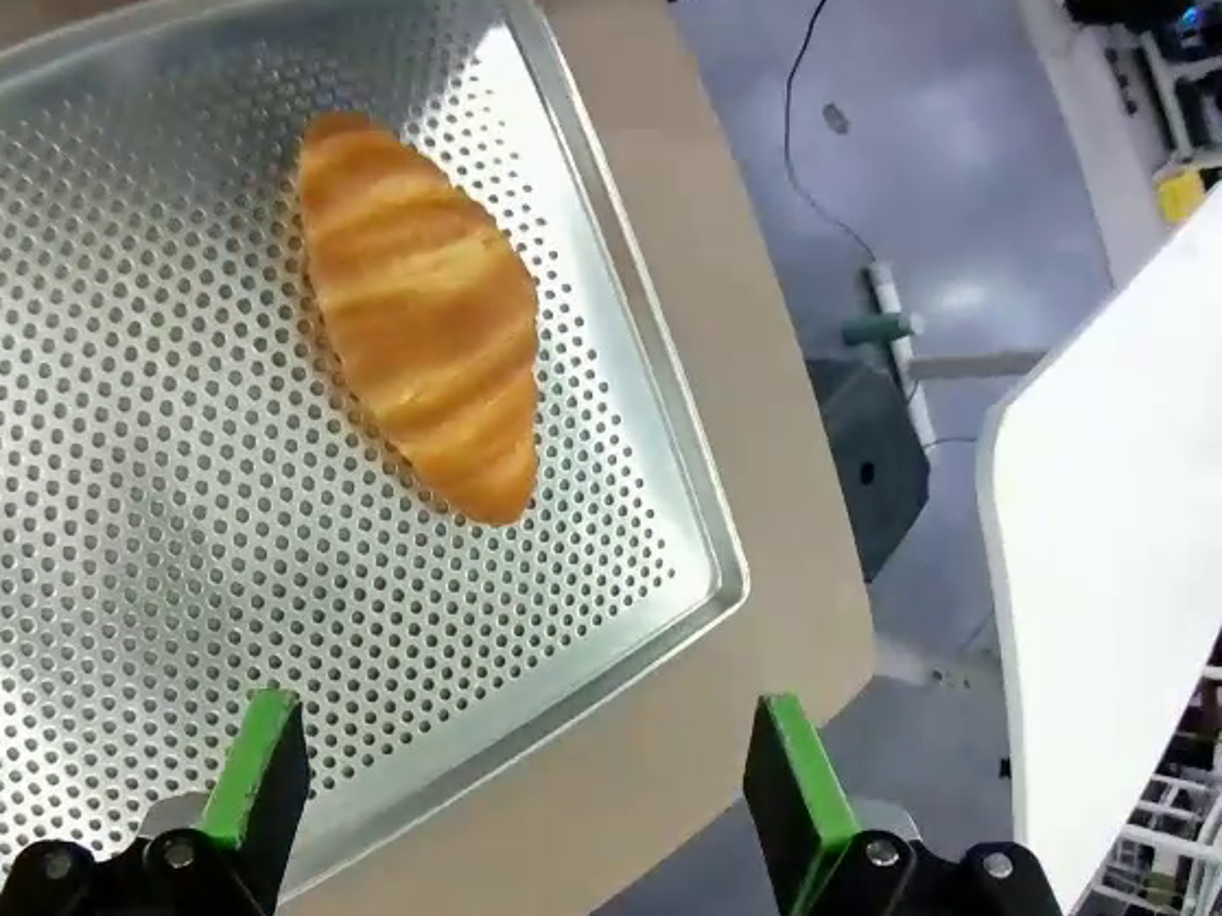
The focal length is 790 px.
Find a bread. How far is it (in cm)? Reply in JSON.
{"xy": [418, 344], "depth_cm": 22.9}
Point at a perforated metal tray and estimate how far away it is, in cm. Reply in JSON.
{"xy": [44, 499], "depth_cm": 21.9}
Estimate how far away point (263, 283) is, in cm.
24.9
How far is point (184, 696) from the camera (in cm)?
24.0
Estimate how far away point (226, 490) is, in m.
0.246
